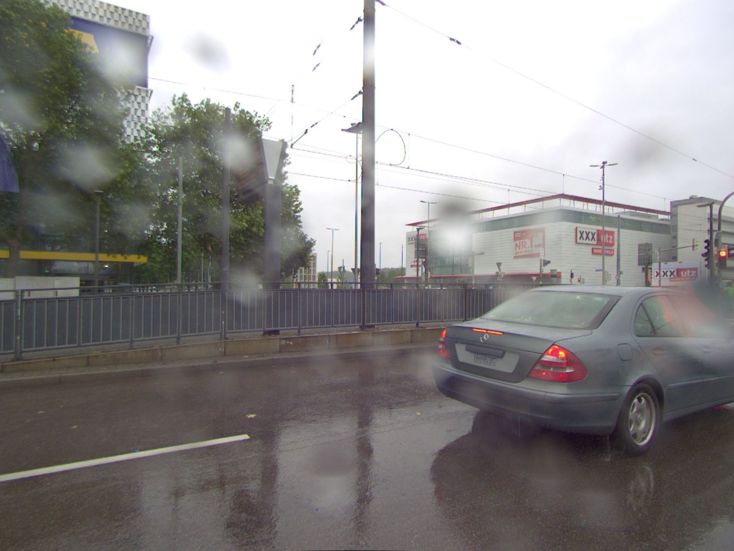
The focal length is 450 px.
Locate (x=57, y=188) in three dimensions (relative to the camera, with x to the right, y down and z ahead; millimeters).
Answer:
(-20976, -5637, 30123)

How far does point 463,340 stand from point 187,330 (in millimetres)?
5099

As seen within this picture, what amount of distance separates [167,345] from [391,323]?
467 centimetres

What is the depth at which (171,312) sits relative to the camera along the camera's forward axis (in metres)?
7.29

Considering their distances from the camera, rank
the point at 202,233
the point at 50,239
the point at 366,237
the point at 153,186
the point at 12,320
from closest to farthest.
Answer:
the point at 12,320 → the point at 366,237 → the point at 153,186 → the point at 202,233 → the point at 50,239

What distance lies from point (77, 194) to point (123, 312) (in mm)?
28468

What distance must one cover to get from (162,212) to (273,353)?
99.7 feet

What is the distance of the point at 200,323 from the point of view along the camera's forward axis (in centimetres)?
752

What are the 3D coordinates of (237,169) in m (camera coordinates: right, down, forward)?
(-2.71, -2.12, 9.38)

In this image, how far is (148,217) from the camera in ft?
112

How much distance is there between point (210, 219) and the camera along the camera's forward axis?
34477 millimetres

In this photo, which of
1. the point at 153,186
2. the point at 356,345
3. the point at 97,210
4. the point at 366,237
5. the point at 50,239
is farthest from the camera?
the point at 50,239

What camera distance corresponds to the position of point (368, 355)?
27.9ft

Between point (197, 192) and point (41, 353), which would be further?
point (197, 192)

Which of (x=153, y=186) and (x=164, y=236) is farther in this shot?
(x=164, y=236)

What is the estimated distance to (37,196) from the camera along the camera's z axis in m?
29.1

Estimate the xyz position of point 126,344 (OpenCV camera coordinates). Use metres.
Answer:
(-3.76, 1.03, 6.96)

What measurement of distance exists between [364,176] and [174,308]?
4.76m

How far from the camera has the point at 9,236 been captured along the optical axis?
30.5m

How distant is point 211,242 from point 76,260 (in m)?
18.7

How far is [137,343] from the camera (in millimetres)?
7008

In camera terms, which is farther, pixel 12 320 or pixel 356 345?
pixel 356 345

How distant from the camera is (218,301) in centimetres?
773
